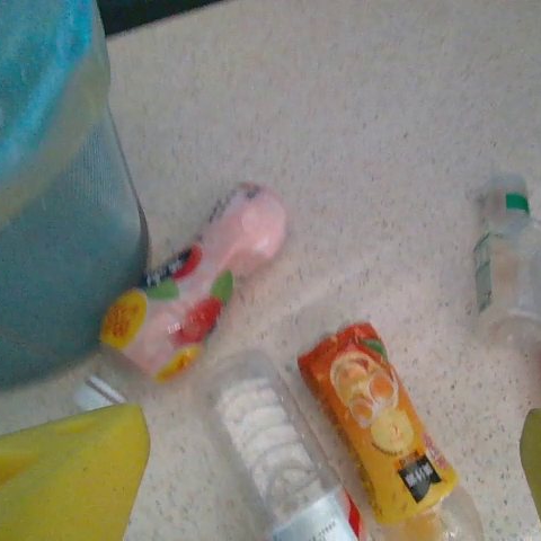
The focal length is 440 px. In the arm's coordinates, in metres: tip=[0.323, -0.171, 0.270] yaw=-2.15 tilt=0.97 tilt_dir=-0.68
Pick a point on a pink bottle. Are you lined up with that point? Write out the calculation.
Pink bottle: pixel (160, 321)
Spot straight below the gripper: (285, 478)
Offset right in the image ≈ -0.090 m
Offset up in the image ≈ 0.092 m
Image right, in the arm's axes = (cos(yaw), sin(yaw)) = (cos(-2.15), sin(-2.15)) = (-0.547, -0.837)
Image up, in the arm's axes = (-sin(yaw), cos(yaw)) = (0.837, -0.547)
Move = offset right × image right + offset up × image up = -0.090 × (-0.547, -0.837) + 0.092 × (0.837, -0.547) = (0.126, 0.025) m
New position = tip + move = (0.323, -0.171) + (0.126, 0.025) = (0.449, -0.146) m
Distance to move = √(0.126² + 0.025²) = 0.128 m
Lined up (within 0.02 m)? 0.128 ≥ 0.02, so no
